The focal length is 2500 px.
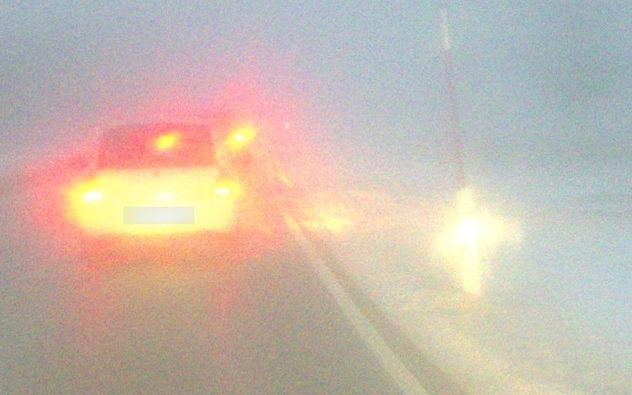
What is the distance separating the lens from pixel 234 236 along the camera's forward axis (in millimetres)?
23940

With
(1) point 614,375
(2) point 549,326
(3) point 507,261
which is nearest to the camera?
(1) point 614,375

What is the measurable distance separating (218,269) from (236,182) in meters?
0.84

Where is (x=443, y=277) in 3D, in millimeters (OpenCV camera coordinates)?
(963, 604, 19028)

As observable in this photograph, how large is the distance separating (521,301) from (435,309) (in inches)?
25.7

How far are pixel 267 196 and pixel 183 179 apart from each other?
2.70ft

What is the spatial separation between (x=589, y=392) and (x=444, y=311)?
5.85 metres

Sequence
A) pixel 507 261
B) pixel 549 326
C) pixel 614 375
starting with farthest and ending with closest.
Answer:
pixel 507 261 → pixel 549 326 → pixel 614 375

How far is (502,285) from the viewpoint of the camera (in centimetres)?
1898

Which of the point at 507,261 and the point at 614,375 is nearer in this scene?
the point at 614,375

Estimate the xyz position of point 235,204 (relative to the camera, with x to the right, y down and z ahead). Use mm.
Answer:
(-767, 64, 23936)

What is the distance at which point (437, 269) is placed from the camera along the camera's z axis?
18.9 m

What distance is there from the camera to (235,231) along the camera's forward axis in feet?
78.8

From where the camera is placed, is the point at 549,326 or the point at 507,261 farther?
the point at 507,261

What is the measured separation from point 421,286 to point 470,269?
1.86 metres

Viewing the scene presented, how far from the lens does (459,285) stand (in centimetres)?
1919

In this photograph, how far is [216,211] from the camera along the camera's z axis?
24.0m

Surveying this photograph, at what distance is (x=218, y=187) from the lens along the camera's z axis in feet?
78.8

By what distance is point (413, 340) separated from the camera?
16612mm

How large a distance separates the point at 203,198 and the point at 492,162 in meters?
5.56

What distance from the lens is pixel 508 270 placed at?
19.0 metres

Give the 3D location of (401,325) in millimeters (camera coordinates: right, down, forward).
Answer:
(621, 920, 18251)
